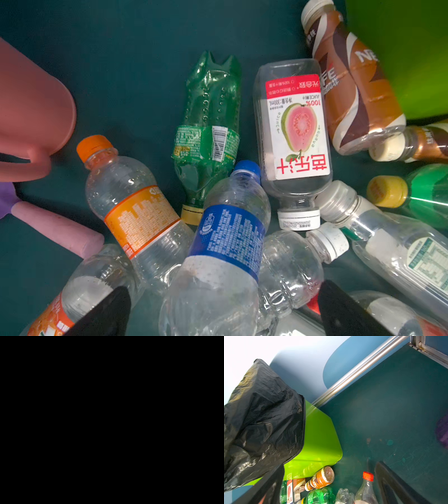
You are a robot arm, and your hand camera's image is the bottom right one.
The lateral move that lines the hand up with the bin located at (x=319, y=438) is 2.1cm to the left.
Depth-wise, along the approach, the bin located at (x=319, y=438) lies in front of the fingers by 19.3cm.
